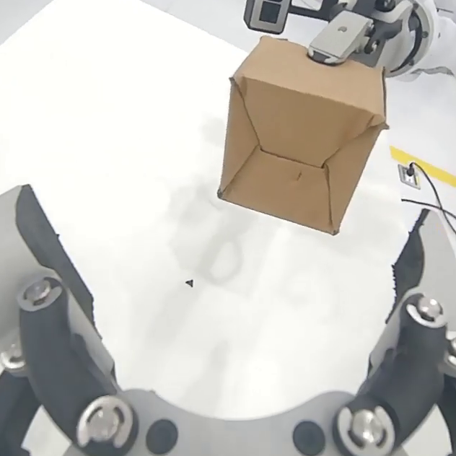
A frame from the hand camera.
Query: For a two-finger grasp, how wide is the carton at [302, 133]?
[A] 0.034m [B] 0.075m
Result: [B] 0.075m
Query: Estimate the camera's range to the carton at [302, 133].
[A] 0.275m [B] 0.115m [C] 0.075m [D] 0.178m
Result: [D] 0.178m
